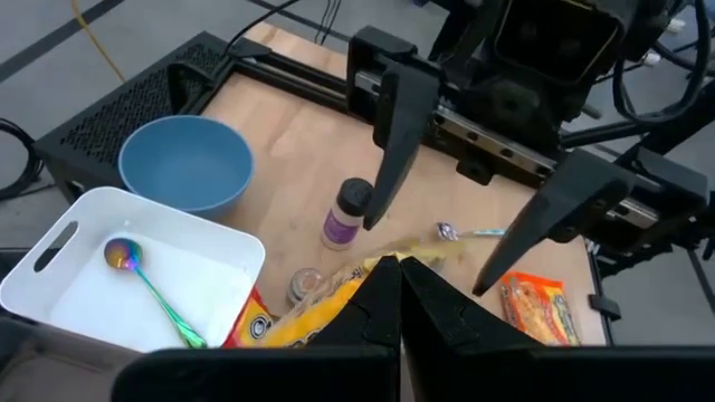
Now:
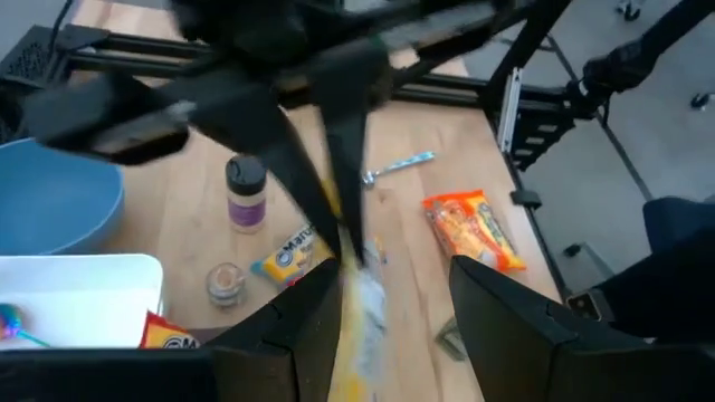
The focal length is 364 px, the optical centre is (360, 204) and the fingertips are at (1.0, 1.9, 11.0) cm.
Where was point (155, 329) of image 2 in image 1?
[253, 305]
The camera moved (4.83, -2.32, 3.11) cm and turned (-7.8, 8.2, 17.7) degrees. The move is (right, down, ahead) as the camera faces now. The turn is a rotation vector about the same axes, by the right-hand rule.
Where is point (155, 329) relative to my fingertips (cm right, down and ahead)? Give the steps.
Same point in image 1: (253, 305)
Lens distortion: small
Corrected for the turn = (253, 305) rotated by (7.8, -8.2, -17.7) degrees = (229, 293)
Parallax in x = 229 - 155 = 74 px
Pixels from centre = 229 - 360 = -131 px
Depth = (focal length · move right - pixels from centre · move ahead) / parallax = (364 · 4.83 - (-131) · 3.11) / 74 = (1758.12 - (-407.41)) / 74 = 2165.53 / 74 = 29.3 cm
Right of the camera ≈ -16.7 cm
Down from the camera ≈ 10.2 cm
Offset = (right, down, depth) - fingertips = (-16.7, 10.2, 29.3) - (1.0, 1.9, 11.0) = (-17.7, 8.3, 18.3) cm
Would closing now pinch that exact spot? no
